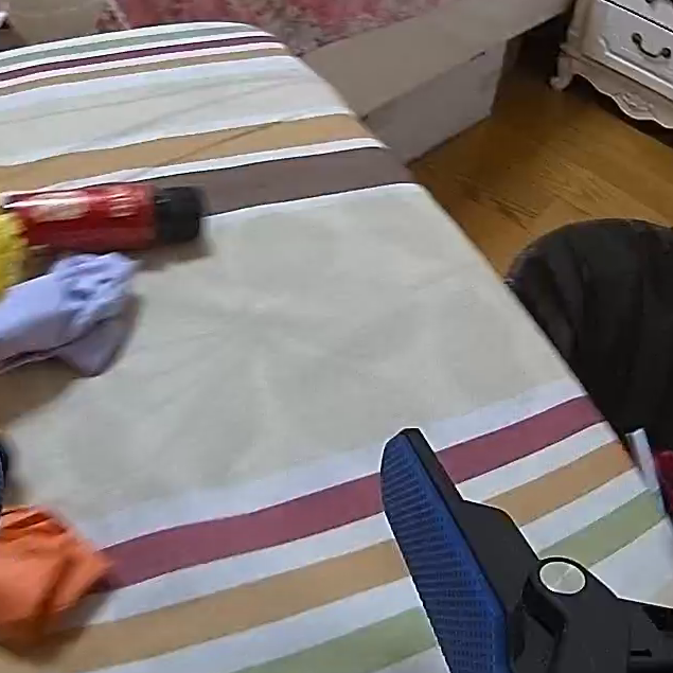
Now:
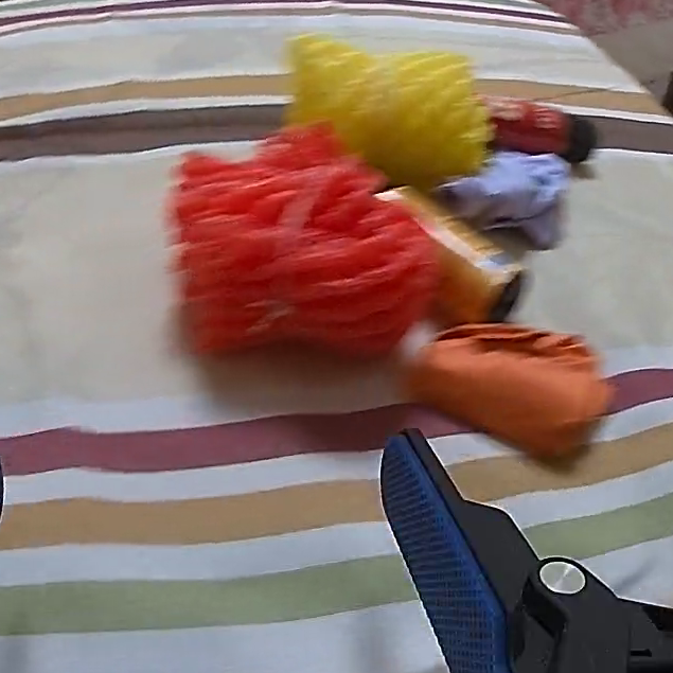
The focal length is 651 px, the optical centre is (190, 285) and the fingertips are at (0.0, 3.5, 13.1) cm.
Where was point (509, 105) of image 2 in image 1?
[83, 196]
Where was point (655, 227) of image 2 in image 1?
[281, 308]
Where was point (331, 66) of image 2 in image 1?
out of view
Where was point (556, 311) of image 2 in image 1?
[79, 459]
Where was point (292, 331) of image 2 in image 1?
out of view
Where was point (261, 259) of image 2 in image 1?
out of view
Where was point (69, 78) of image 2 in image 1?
out of view
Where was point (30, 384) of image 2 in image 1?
out of view
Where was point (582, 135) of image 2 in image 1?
[185, 208]
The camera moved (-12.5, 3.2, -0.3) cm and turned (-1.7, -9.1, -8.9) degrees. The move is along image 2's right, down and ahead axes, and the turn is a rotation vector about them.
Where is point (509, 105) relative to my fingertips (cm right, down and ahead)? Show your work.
Match in image 1: (83, 196)
Lens distortion: too large to triangulate
Estimated depth ~ 22.7 cm
Right of the camera ~ 12.5 cm
Down from the camera ~ -7.1 cm
Offset = (right, down, depth) - fingertips = (12.5, -7.1, 22.7) - (0.0, 3.5, 13.1) = (12.5, -10.6, 9.6) cm
Between the fingers? no
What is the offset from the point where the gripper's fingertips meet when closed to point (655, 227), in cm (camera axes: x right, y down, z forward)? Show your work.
Match in image 1: (281, 308)
Lens distortion: too large to triangulate
Estimated depth ~ 21.3 cm
Right of the camera ~ 18.8 cm
Down from the camera ~ -2.3 cm
Offset = (right, down, depth) - fingertips = (18.8, -2.3, 21.3) - (0.0, 3.5, 13.1) = (18.8, -5.8, 8.2) cm
Between the fingers? no
